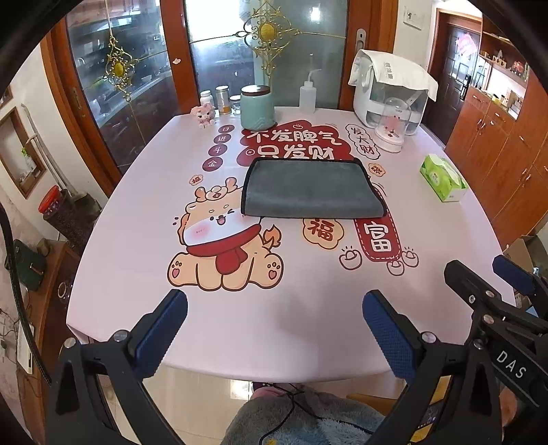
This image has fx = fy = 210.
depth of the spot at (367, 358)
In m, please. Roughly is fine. Measured from the camera, the spot at (367, 358) is 0.26m away.
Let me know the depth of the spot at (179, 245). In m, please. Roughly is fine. The range from the camera to the spot at (179, 245) is 0.38m.
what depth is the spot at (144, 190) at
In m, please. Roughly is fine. In camera coordinates, the spot at (144, 190) has a depth of 0.48m.
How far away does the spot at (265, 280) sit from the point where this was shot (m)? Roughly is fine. The camera is separated from the spot at (265, 280) by 0.34m.
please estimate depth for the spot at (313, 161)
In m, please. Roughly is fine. In this image, the depth of the spot at (313, 161) is roughly 0.51m.
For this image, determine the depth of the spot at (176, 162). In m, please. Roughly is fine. The spot at (176, 162) has a depth from the camera of 0.54m.
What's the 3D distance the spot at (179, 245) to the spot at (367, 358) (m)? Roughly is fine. Straight-line distance, the spot at (179, 245) to the spot at (367, 358): 0.39m.
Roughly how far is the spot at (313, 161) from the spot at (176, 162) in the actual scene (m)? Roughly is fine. The 3D distance between the spot at (313, 161) and the spot at (176, 162) comes to 0.38m.
